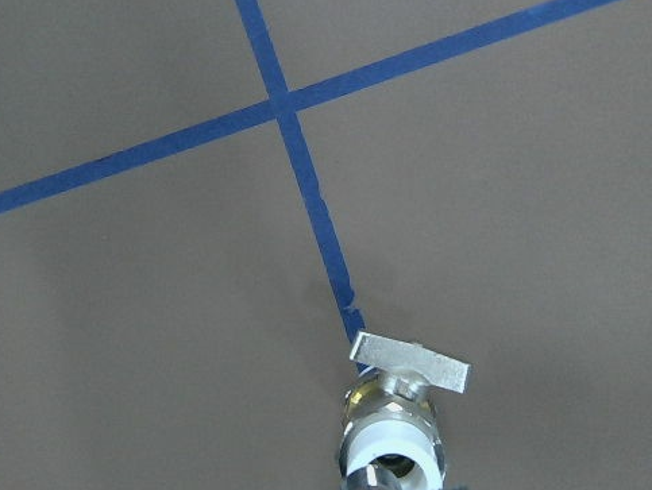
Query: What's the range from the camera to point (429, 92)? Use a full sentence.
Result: Point (429, 92) is at a depth of 29.2 cm.
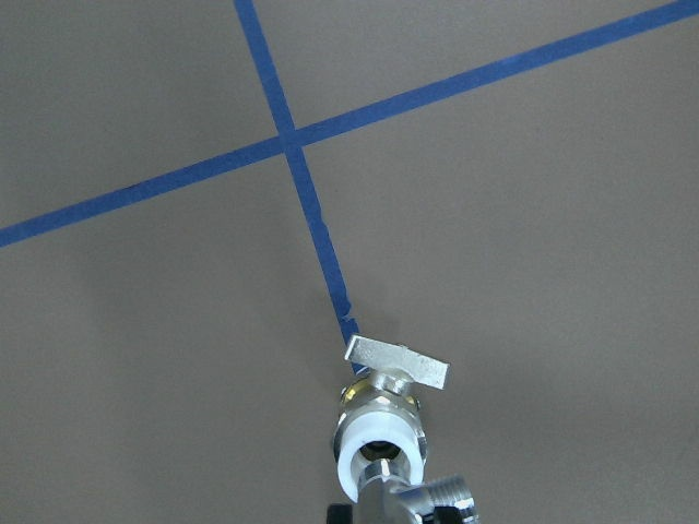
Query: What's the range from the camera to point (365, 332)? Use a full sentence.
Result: Point (365, 332) is at a depth of 28.7 cm.
